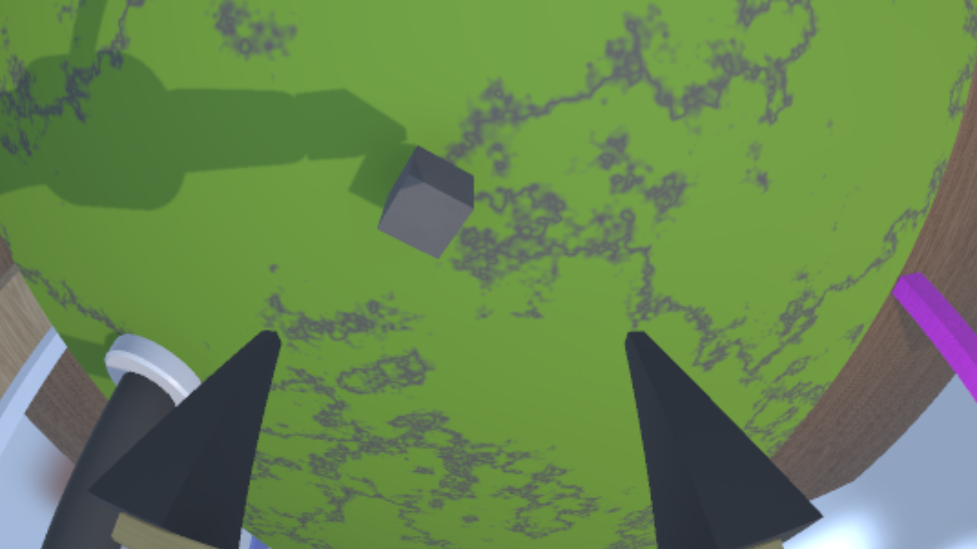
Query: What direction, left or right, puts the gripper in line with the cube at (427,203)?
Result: Left.
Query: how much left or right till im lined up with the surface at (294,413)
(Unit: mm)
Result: 133mm to the left.
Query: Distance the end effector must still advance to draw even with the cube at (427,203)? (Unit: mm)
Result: 71mm.
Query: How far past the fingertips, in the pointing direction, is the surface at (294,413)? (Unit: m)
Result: 0.091m.
